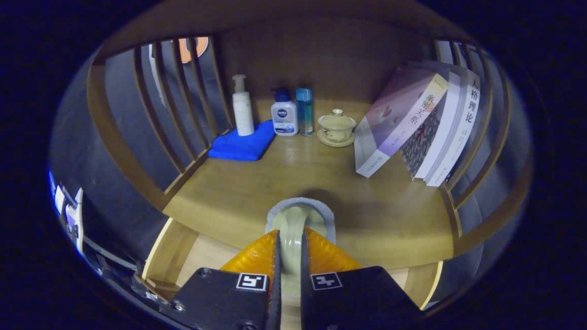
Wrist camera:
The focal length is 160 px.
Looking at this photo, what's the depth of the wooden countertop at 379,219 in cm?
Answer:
It's roughly 20.2 centimetres from the lens.
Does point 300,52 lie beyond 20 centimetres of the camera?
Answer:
Yep.
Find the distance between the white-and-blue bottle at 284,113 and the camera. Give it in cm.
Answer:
Roughly 35.5 centimetres from the viewpoint.
